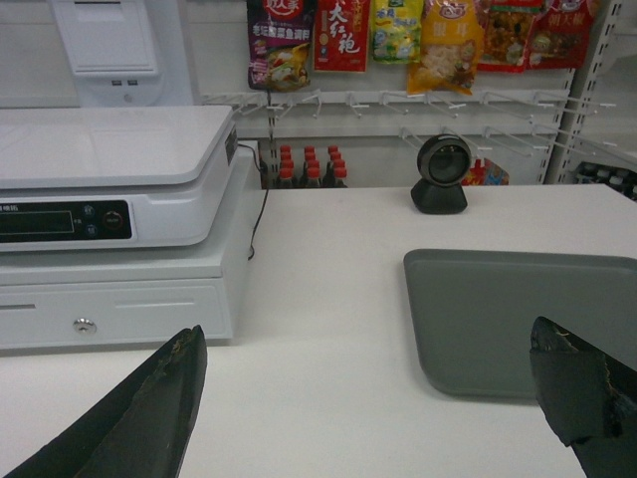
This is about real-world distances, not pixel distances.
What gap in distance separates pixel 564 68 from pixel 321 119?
68.0cm

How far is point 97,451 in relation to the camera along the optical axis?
0.062 metres

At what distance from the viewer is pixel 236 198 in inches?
19.97

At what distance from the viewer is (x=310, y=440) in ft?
1.106

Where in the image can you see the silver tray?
[518, 310]

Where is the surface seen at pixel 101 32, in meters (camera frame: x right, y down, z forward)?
(-0.315, -0.297, 0.556)

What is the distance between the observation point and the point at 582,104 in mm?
1189

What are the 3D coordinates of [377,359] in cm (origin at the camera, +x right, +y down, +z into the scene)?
(5.2, 11.8, 41.4)

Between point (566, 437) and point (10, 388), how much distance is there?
468mm

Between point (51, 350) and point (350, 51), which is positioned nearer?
point (51, 350)

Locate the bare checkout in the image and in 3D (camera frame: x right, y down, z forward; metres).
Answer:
(328, 300), at (0.002, 0.068, 0.499)

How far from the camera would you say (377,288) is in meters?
0.520

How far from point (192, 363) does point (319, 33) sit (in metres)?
1.096

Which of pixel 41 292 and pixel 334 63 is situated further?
pixel 334 63

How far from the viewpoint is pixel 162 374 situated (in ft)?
0.262

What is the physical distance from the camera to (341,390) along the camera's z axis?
38.1 centimetres

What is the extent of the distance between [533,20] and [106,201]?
1.145m

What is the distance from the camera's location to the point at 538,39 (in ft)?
3.472

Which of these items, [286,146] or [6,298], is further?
[286,146]
